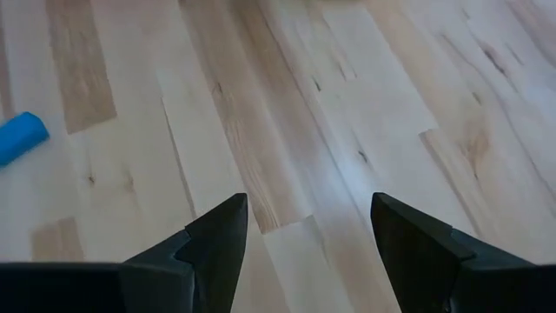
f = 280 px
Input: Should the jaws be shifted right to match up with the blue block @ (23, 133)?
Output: nope
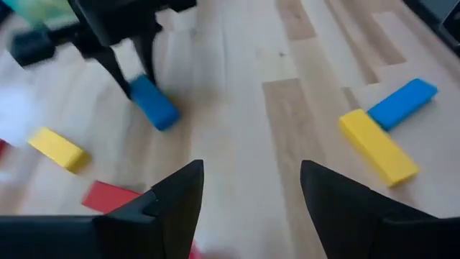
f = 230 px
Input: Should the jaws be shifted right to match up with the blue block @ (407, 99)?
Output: yep
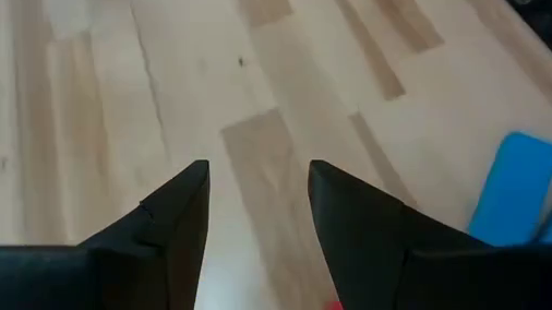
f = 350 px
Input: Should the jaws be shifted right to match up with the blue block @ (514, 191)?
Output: yep
